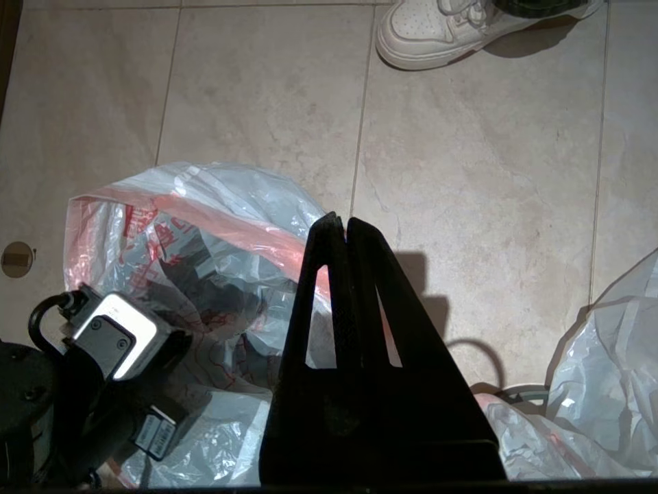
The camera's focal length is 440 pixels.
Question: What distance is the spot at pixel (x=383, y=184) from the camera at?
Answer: 23.5 inches

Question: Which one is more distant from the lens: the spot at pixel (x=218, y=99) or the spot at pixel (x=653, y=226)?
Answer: the spot at pixel (x=218, y=99)

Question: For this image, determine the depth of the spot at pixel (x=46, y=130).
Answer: 27.6 inches

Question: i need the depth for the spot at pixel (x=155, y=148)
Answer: 26.0 inches

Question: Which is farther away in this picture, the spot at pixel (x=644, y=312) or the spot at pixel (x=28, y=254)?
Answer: the spot at pixel (x=28, y=254)

